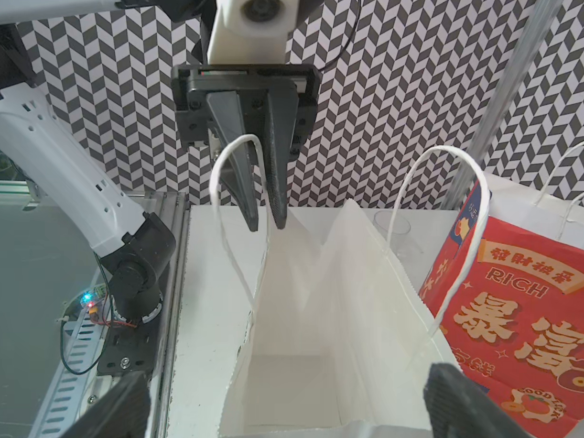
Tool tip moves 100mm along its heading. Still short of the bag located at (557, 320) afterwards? yes
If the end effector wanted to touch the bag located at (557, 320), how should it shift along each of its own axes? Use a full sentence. The hand-frame displacement from the fingertips to the bag located at (557, 320) is 0.306m right, 0.176m down and 0.196m forward.
